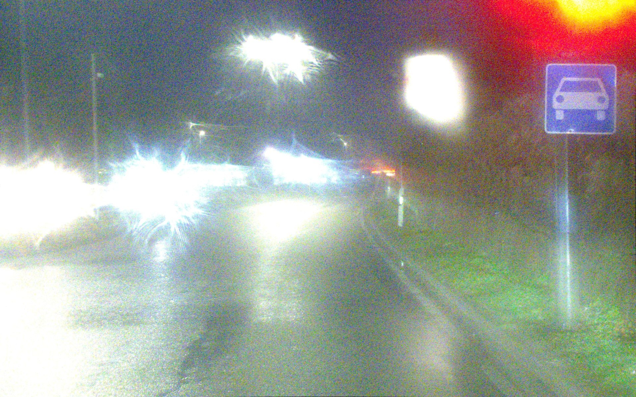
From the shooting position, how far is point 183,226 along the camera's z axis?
32.6 metres

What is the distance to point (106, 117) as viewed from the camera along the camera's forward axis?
3391cm

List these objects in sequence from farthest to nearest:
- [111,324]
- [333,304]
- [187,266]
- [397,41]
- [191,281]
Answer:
[397,41] > [187,266] > [191,281] > [333,304] > [111,324]

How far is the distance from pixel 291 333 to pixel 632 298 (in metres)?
3.17

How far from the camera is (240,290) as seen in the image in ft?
49.2

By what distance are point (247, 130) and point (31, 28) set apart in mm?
44312

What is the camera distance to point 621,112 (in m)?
9.64

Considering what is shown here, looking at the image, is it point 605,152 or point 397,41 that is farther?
point 397,41

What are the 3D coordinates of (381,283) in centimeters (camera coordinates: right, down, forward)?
(92, 125, 1594)

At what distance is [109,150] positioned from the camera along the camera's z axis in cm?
3409

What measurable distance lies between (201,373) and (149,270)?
9.08m

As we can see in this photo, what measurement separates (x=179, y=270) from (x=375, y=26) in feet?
28.4

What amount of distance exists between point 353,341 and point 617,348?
251 centimetres

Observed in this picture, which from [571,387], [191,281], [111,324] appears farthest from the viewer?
[191,281]

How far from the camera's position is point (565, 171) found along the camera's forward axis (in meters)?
11.8

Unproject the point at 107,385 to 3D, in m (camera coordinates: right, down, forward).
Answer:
(-1.49, 1.37, 8.15)

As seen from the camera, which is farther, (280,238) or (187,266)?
(280,238)

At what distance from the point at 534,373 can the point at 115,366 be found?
11.1 ft

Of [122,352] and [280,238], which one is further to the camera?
[280,238]

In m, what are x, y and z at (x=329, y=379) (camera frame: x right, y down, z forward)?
(0.10, 1.38, 8.49)

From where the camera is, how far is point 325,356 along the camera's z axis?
9.58 m

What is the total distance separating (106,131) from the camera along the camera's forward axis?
34.0m

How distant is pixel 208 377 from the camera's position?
8.69 metres
